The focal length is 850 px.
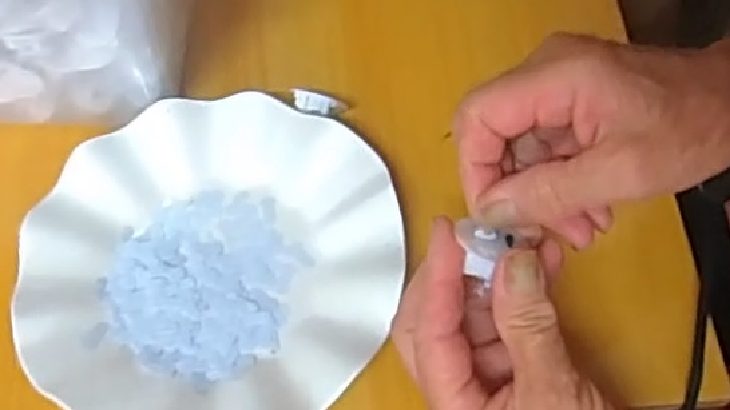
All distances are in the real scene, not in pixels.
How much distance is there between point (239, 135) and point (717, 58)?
0.243 meters

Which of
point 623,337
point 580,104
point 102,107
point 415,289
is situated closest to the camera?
point 580,104

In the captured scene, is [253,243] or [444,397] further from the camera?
[253,243]

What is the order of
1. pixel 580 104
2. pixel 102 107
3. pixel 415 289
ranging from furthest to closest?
pixel 102 107
pixel 415 289
pixel 580 104

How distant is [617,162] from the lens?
31.6 centimetres

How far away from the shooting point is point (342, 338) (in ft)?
1.307

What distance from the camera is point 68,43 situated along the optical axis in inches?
15.60

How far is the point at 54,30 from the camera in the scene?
0.385 m

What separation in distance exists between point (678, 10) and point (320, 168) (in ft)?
1.099

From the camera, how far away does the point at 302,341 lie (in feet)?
1.328

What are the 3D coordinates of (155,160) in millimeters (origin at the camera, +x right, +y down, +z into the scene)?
(-111, -23, 451)

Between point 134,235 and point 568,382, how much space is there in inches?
9.24

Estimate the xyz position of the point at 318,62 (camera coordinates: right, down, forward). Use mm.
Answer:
(-30, -93, 554)

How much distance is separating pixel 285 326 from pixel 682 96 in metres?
0.210

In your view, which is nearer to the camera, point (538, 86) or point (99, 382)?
point (538, 86)

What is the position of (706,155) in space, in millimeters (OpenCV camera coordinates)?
(128, -19, 318)

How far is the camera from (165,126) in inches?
17.90

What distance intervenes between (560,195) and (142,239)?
0.722 feet

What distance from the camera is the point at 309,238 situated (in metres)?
0.433

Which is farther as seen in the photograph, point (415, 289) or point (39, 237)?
point (39, 237)

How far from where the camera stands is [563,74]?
1.025 ft

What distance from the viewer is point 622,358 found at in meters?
0.409

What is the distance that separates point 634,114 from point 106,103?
0.913 ft
